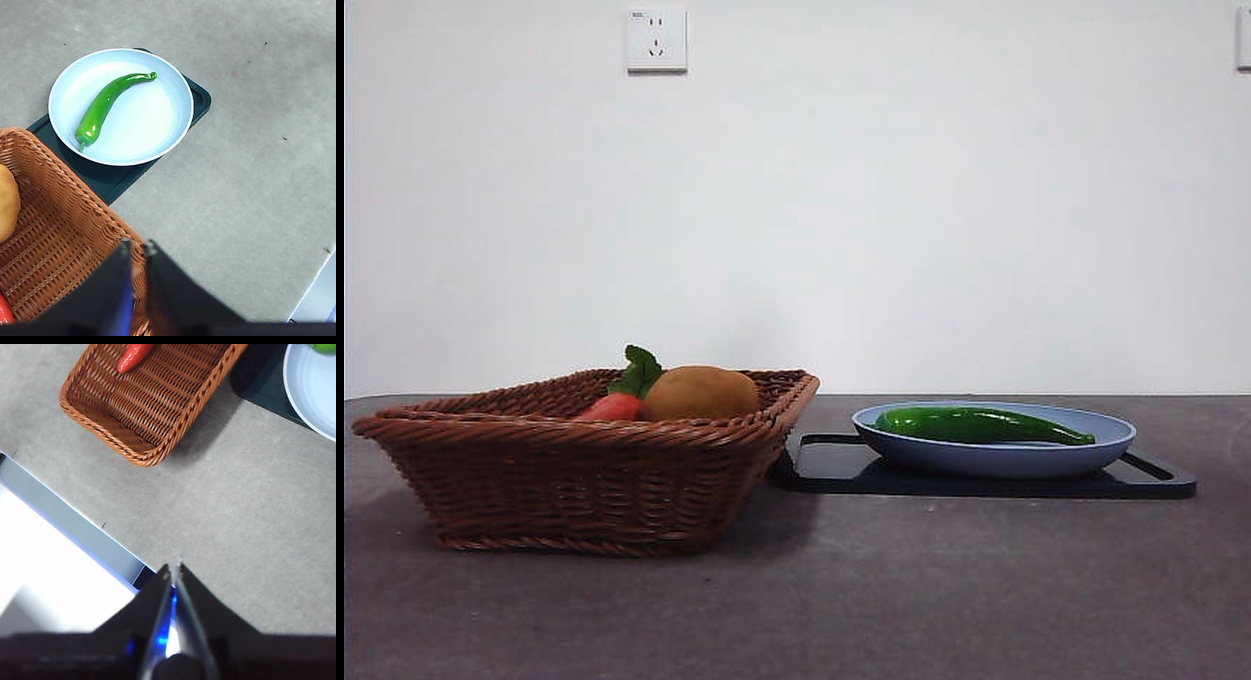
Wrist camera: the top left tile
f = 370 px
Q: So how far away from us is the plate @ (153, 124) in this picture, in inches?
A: 20.7 inches
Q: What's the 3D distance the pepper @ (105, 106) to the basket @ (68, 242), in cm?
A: 19.5 centimetres
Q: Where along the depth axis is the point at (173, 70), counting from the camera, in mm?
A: 559 millimetres
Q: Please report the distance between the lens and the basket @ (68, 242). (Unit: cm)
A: 42.4 centimetres
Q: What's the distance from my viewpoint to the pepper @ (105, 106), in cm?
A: 50.8 centimetres
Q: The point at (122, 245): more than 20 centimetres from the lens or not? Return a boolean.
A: false
